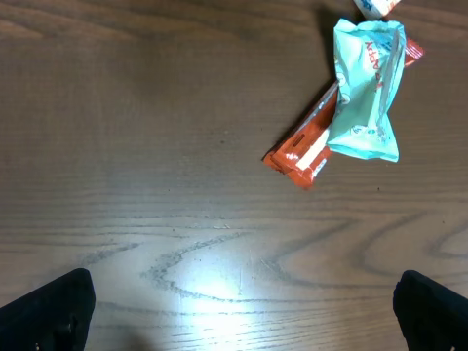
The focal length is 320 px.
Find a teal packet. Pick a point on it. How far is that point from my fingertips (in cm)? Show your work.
Where the fingertips would meet: pixel (239, 288), depth ≈ 9.5 cm
Teal packet: pixel (370, 43), depth ≈ 26.4 cm
Forward = object depth - fingertip depth = 26.4 - 9.5 = 16.9 cm
Right of the fingertips ≈ 10.9 cm
Down from the fingertips ≈ -14.5 cm
Distance = √(forward² + right² + down²) = √(16.9² + 10.9² + (-14.5)²) = 24.8 cm
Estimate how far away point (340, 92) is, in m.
0.281
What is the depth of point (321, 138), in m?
0.293
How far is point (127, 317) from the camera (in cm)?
29.9
